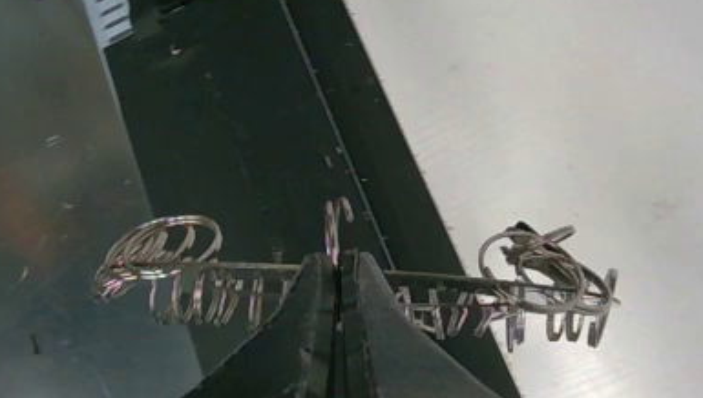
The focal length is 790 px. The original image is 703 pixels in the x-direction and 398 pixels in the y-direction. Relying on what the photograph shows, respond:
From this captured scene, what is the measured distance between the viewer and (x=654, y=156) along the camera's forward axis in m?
0.448

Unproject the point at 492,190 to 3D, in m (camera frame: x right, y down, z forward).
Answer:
(0.082, -0.005, 0.463)

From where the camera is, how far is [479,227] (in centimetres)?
46.0

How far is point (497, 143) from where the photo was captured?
0.469 metres

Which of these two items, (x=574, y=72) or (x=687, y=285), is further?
(x=574, y=72)

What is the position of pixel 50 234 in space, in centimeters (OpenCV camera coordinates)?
(-19.9, 2.3, 51.8)

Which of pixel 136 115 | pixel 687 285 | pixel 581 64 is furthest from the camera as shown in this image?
pixel 136 115

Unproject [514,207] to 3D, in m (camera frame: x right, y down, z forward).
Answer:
(0.094, 0.004, 0.458)

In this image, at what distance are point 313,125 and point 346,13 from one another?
7.9cm

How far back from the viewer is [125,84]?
52.7 cm

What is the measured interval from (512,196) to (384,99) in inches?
3.92

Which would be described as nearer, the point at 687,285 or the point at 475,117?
the point at 687,285

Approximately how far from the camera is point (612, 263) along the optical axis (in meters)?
0.440

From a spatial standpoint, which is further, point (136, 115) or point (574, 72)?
point (136, 115)

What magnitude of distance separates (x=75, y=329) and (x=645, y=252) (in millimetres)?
347

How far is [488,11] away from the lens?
0.488 m

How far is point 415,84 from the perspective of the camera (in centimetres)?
48.8

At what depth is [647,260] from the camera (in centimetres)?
43.6

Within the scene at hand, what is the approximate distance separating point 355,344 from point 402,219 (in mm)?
373

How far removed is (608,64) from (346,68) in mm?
160

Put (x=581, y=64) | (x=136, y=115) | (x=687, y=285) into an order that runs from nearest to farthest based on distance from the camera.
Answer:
(x=687, y=285) → (x=581, y=64) → (x=136, y=115)

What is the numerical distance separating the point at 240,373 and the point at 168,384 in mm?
412

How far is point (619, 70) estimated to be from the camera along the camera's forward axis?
462 millimetres
